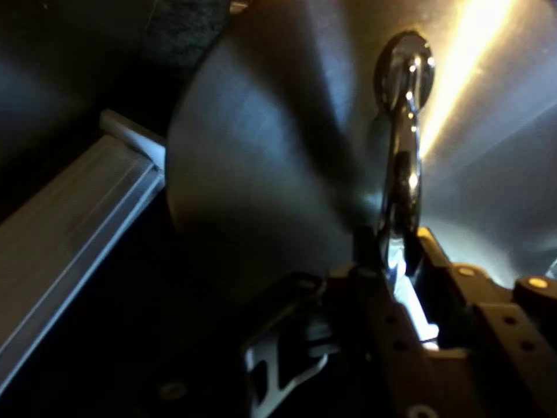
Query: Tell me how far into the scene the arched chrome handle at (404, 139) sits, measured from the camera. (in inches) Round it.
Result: about 6 inches
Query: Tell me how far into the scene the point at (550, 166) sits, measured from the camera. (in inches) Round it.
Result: about 6 inches
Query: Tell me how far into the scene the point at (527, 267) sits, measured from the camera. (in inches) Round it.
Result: about 7 inches
